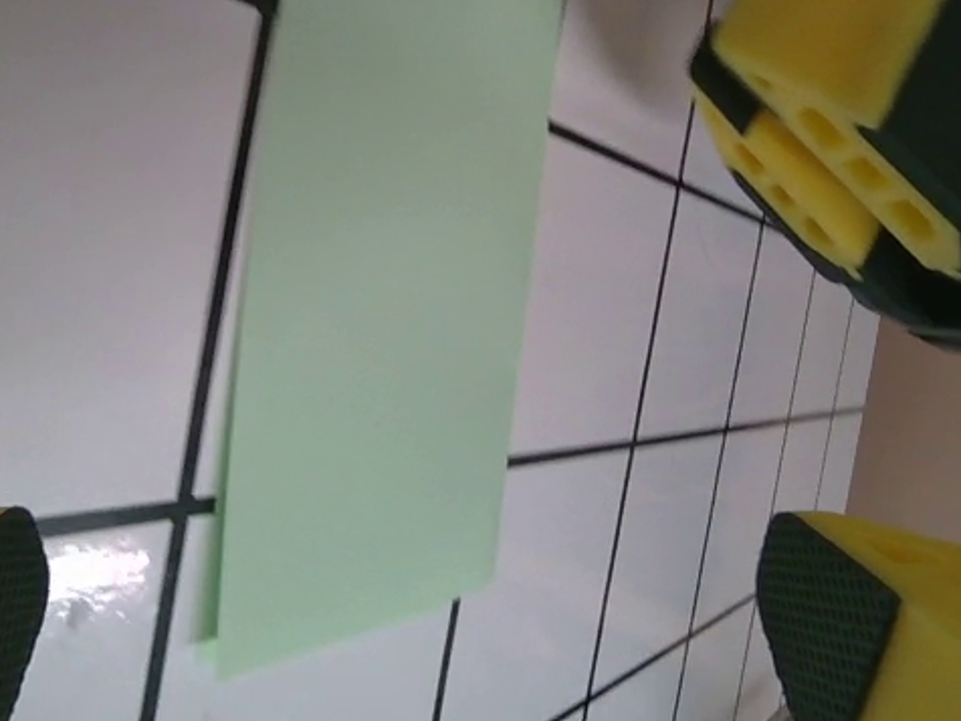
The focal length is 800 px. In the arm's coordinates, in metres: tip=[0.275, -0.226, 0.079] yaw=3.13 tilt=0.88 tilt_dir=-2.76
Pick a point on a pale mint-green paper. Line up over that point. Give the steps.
Pale mint-green paper: pixel (400, 140)
Where the gripper would land: (100, 407)
Offset right in the image ≈ 0.076 m
Offset up in the image ≈ 0.045 m
Image right, in the arm's axes = (cos(yaw), sin(yaw)) = (cos(3.13), sin(3.13)) = (-1.000, 0.012)
Image up, in the arm's axes = (-sin(yaw), cos(yaw)) = (-0.012, -1.000)
Move = offset right × image right + offset up × image up = 0.076 × (-1.000, 0.012) + 0.045 × (-0.012, -1.000) = (-0.077, -0.044) m
New position = tip + move = (0.275, -0.226) + (-0.077, -0.044) = (0.198, -0.270) m
Distance to move = √((-0.077)² + (-0.044)²) = 0.089 m
Lined up already (within 0.02 m)? 0.089 ≥ 0.02, so no
